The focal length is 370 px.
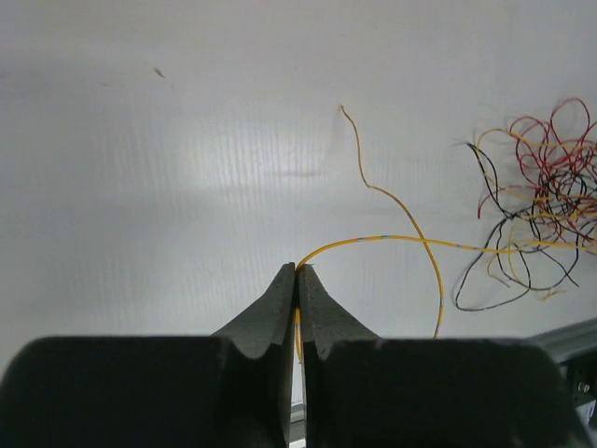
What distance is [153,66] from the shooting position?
0.231 metres

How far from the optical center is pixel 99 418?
0.096ft

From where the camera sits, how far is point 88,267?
0.244m

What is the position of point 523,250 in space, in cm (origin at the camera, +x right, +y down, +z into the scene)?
(25.5, 1.9, 38.0)

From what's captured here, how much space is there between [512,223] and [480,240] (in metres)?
0.044

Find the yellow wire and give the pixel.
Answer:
(373, 239)

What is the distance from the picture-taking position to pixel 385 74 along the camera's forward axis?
0.285 m

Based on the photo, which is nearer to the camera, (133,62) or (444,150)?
(133,62)

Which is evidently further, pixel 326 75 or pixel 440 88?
pixel 440 88

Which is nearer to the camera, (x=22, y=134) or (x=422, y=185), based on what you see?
(x=22, y=134)

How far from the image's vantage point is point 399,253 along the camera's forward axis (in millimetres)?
327

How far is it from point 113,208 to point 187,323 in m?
0.099

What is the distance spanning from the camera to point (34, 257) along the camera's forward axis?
9.14 inches

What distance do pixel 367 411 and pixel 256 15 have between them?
271mm

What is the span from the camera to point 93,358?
0.106ft

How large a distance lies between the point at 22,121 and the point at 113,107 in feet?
0.163

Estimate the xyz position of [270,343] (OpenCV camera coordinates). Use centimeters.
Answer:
(-0.3, 2.2, 7.2)

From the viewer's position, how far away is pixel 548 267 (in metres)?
0.400
